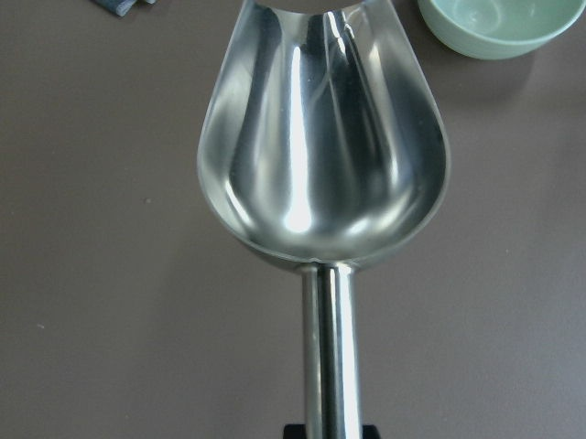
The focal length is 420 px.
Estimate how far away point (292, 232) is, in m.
0.17
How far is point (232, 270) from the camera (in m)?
0.33
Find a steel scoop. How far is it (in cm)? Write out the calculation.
Position in the image: (322, 155)
Edges: (221, 219), (428, 219)
Size in pixels = 428 - 221 = 207 px
Actual size ≈ 8.2 cm
Distance from the camera = focal length × actual size / size in pixels = 420 × 8.2 / 207 = 16.6 cm
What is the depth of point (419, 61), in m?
0.37
